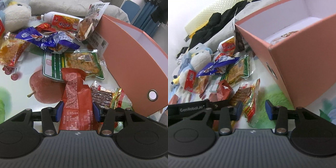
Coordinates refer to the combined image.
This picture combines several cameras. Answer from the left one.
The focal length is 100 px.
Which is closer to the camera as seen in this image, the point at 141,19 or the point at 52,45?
the point at 52,45

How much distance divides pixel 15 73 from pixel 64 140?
0.184 m

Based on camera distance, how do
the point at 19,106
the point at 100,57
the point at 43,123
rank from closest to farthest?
1. the point at 43,123
2. the point at 19,106
3. the point at 100,57

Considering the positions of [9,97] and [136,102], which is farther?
[136,102]

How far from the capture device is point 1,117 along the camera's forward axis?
114 millimetres

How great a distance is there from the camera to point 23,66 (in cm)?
18.4

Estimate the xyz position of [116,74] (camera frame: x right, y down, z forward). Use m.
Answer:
(0.088, -0.025, 0.250)

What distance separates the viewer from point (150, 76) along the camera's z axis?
166 mm

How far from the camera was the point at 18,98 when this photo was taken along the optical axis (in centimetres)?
14.7

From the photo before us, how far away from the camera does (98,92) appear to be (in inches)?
7.95

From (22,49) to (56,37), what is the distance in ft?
0.306

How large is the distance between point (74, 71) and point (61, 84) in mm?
40

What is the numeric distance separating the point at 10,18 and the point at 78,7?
36.8 centimetres

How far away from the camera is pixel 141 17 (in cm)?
166.0

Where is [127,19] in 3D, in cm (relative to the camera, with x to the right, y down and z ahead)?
(42.9, -60.2, 71.0)

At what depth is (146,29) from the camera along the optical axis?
169.4 centimetres

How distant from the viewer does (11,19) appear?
17.3cm
